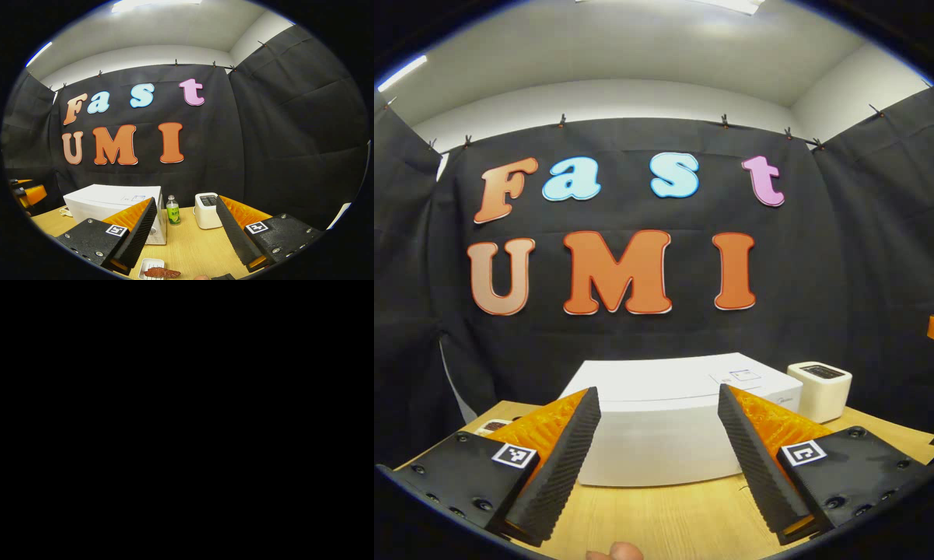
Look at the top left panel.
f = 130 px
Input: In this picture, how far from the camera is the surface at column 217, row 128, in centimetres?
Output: 91.5 cm
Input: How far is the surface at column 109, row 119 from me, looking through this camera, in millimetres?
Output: 808 mm
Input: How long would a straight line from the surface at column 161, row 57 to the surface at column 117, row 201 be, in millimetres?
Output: 1603 mm
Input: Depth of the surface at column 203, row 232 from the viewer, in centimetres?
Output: 42.7 cm
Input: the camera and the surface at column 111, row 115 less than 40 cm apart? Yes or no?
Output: no
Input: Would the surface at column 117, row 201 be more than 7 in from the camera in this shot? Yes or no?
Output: yes
